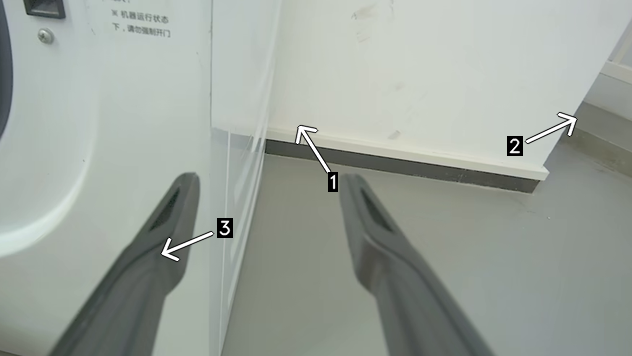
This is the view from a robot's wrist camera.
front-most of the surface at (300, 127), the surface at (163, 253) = The surface at (163, 253).
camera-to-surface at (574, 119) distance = 1272 mm.
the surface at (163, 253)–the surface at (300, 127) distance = 847 mm.
